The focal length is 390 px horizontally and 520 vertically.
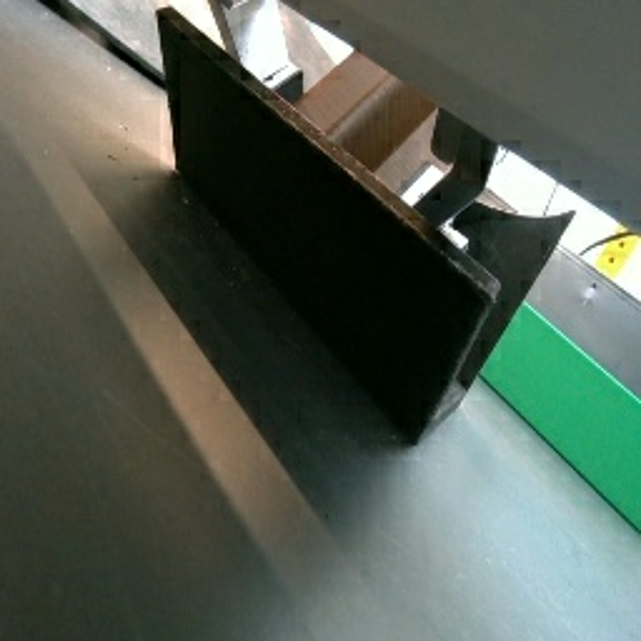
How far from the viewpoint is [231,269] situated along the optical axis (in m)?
0.116

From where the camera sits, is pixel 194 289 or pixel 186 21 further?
pixel 186 21

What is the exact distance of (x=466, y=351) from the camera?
0.274 feet

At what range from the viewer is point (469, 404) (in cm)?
19.4

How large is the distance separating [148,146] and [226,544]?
0.474ft

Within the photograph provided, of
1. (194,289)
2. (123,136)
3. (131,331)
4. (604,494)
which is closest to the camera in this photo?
(131,331)

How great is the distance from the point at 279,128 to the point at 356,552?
7.7cm

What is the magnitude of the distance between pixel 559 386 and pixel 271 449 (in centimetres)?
26.2

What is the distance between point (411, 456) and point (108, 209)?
8.8 cm

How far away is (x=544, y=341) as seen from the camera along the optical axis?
26.7cm

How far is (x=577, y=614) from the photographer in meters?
0.095

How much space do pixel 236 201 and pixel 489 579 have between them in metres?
0.104

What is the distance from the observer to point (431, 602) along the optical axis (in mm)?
63

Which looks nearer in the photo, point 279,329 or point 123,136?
point 279,329

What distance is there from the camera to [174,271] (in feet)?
0.298

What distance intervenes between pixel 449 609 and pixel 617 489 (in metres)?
0.252

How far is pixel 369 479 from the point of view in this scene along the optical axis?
79mm

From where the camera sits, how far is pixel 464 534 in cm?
8.8

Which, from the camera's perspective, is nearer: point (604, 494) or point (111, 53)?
point (604, 494)

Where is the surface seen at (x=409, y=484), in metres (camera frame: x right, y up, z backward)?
(0.022, -0.028, -0.089)

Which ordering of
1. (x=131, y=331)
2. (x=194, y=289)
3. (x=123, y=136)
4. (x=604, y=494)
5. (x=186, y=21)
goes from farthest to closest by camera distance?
(x=604, y=494) > (x=123, y=136) > (x=186, y=21) > (x=194, y=289) > (x=131, y=331)

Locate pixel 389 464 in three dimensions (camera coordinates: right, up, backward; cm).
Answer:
(1.7, -2.5, -8.9)

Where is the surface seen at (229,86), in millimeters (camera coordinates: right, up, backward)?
(-24, 49, -109)
